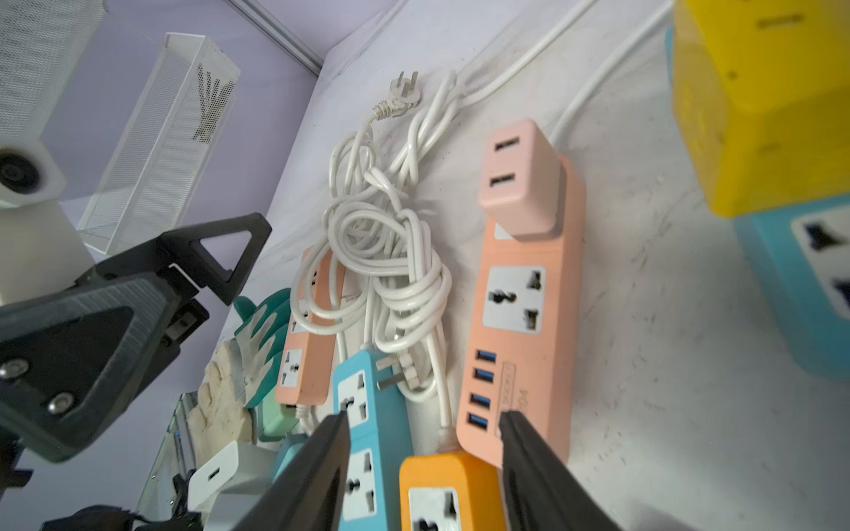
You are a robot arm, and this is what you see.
Let me know the depth of the small pale-pink square plug at [520, 176]. Round it.
Answer:
5 inches
From the jaws, how far left or right is the light-blue power strip at [390, 427]? Round it.
Answer:
Left: 1 inch
For a student exercise: find the displacement, in the gripper frame, from the fingertips to the orange power strip at [451, 473]. Round it.
Answer:
Right: 1 inch / down: 3 inches / forward: 1 inch
Right or left: which way to slide the gripper toward the small pale-pink square plug at [520, 176]?
Answer:
Right
